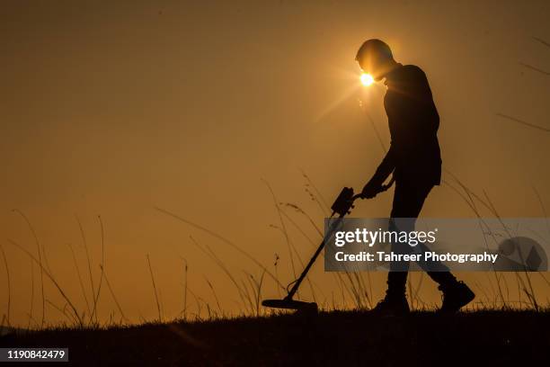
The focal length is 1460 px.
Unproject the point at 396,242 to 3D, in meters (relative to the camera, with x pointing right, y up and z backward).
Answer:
(1.07, -0.52, -12.86)

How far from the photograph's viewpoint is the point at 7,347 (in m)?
12.1

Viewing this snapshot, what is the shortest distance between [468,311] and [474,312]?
20 cm

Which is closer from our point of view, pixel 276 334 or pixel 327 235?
pixel 276 334

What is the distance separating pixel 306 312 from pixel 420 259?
114 centimetres

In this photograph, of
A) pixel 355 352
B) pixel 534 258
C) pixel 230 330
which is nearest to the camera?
pixel 355 352

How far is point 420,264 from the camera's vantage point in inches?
505

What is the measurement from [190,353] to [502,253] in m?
4.95

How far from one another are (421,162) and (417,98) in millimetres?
635

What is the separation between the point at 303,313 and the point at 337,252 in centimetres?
253

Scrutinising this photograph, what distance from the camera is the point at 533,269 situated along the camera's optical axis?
14.2 m

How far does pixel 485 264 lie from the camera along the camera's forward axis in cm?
1527

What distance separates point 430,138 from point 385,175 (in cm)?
54

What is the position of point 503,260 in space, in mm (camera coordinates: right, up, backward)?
(2266, -761, -14445)

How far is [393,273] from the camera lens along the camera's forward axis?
12992 mm

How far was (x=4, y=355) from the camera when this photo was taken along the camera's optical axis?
1160 cm

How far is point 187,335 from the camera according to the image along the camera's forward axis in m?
11.7

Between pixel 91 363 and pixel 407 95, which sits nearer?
pixel 91 363

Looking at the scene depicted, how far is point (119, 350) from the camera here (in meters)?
11.1

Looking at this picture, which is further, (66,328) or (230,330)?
(66,328)

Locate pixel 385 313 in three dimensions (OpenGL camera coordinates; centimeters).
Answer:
(94, -110, -1236)

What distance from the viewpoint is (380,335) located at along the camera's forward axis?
1035cm

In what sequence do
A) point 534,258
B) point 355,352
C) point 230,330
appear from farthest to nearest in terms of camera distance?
1. point 534,258
2. point 230,330
3. point 355,352
